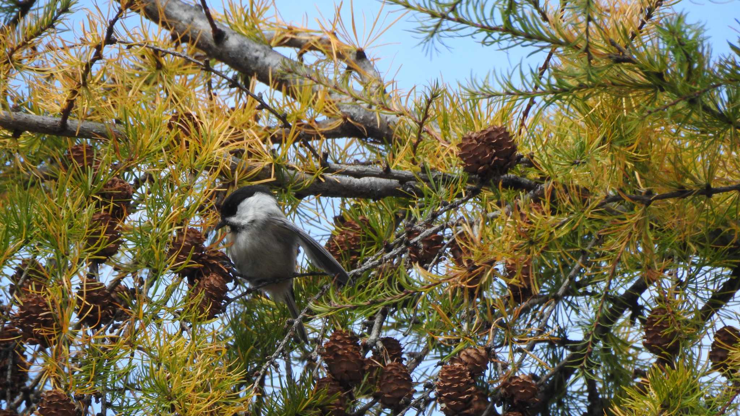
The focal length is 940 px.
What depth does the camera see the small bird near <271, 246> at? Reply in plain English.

Along the camera's viewing axis, the small bird near <271, 246> is 28.8 inches out.

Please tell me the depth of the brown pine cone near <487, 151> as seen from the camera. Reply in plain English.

The depth of the brown pine cone near <487, 151> is 21.3 inches.

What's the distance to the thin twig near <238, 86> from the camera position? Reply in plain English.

The camera is separated from the thin twig near <238, 86> by 22.3 inches.

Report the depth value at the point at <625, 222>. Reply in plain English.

Along the camera's viewing axis, the point at <625, 222> is 19.6 inches out.

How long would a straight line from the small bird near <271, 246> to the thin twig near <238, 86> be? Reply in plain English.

Measured in 3D, the distance from the small bird near <271, 246> to the thin twig near <238, 86> is 7.7 inches.

